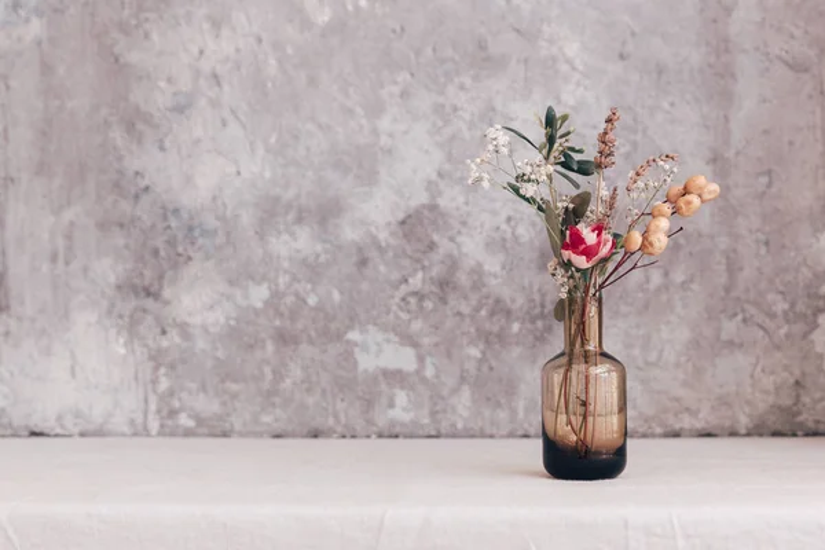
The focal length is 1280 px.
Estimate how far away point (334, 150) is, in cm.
169.4
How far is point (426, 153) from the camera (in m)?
1.687
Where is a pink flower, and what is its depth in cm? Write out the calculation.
Pixel: (587, 245)
Edge pixels: (561, 253), (615, 239)
Span in pixels = √((615 − 561)² + (253 − 239)²) = 56 px
Actual span ≈ 5.9 cm
Distance from the camera = focal length × actual span / span in pixels = 1280 × 5.9 / 56 = 134.9 cm
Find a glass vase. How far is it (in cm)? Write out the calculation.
Pixel: (583, 400)
Edge pixels: (582, 297), (585, 479)
Span in pixels = √((585 − 582)² + (479 − 297)²) = 182 px
Actual span ≈ 20.2 cm
Distance from the camera = focal length × actual span / span in pixels = 1280 × 20.2 / 182 = 142.1 cm
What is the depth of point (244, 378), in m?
1.707
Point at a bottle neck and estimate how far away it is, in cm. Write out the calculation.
Pixel: (583, 325)
Edge pixels: (582, 349), (583, 299)
Span in pixels = √((583 − 582)² + (349 − 299)²) = 50 px
Actual span ≈ 5.7 cm
Distance from the camera = focal length × actual span / span in pixels = 1280 × 5.7 / 50 = 145.9 cm
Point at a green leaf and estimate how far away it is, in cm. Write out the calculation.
Pixel: (553, 230)
Edge pixels: (549, 205), (560, 259)
Span in pixels = √((560 − 549)² + (259 − 205)²) = 55 px
Actual span ≈ 6.1 cm
Distance from the camera = focal length × actual span / span in pixels = 1280 × 6.1 / 55 = 142.0 cm
